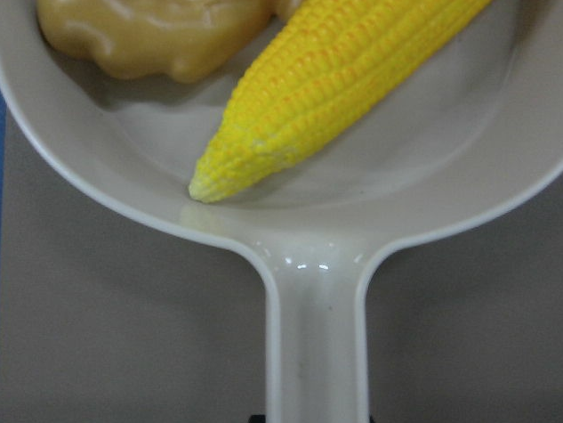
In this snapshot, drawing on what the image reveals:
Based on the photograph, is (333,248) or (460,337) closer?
(333,248)

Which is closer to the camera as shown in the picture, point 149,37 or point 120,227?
point 149,37

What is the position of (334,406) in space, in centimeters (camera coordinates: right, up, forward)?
(1.8, -6.7, 14.3)

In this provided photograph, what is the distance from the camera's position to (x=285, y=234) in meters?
0.164

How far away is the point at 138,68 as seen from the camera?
0.572 feet

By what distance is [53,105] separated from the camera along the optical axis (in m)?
0.157

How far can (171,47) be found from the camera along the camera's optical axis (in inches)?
6.51

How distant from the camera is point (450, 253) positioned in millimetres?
190

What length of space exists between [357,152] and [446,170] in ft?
0.140

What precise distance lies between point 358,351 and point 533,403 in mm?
108

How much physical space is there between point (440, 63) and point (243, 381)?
0.573 ft

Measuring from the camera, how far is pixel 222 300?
0.186 m

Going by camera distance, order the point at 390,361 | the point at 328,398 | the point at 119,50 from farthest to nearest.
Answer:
the point at 390,361
the point at 119,50
the point at 328,398

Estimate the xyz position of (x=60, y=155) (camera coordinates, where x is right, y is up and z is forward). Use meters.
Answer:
(-0.074, 0.019, 0.139)

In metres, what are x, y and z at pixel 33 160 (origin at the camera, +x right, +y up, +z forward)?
(-0.111, 0.023, 0.184)

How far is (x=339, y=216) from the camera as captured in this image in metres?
0.181

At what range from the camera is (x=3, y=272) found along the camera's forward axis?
0.600ft

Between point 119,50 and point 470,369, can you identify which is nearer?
point 119,50

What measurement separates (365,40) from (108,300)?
0.154 meters

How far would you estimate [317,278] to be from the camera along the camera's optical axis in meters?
0.155

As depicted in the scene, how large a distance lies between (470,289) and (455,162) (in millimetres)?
60

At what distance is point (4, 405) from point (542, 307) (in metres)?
0.248

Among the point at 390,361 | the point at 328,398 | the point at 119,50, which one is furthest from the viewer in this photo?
the point at 390,361
